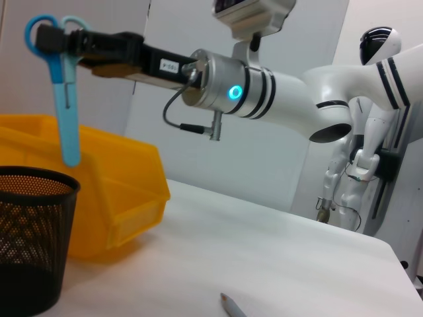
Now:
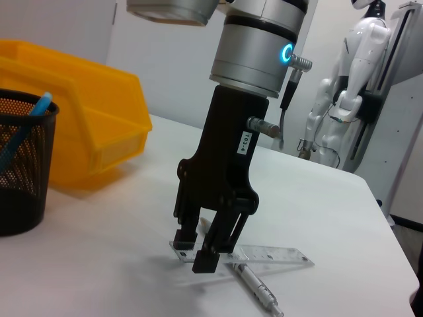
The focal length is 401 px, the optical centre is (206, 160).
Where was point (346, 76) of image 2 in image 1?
[361, 135]
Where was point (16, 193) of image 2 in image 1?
[33, 273]
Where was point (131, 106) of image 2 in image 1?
[150, 176]
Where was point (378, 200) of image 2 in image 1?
[403, 262]
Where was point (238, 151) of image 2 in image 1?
moved
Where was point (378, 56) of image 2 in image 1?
[392, 115]
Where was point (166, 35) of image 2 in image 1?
[182, 104]
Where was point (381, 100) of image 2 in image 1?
[399, 158]
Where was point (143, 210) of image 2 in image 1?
[161, 285]
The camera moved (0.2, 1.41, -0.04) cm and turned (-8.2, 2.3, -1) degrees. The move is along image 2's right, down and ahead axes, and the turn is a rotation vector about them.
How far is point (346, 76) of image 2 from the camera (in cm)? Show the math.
Same point in image 1: (361, 135)
Lens distortion: small
Corrected for the turn = (361, 135) rotated by (8.2, -2.3, 1) degrees = (346, 80)
Disparity in y = 80 − 76 = 4 px, too small to triangulate
Depth ≈ 194.0 cm
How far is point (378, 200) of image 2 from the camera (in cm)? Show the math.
Same point in image 1: (403, 262)
Lens distortion: small
Corrected for the turn = (403, 262) rotated by (8.2, -2.3, 1) degrees = (377, 204)
Disparity in y = 204 − 200 = 4 px, too small to triangulate
Depth ≈ 200.5 cm
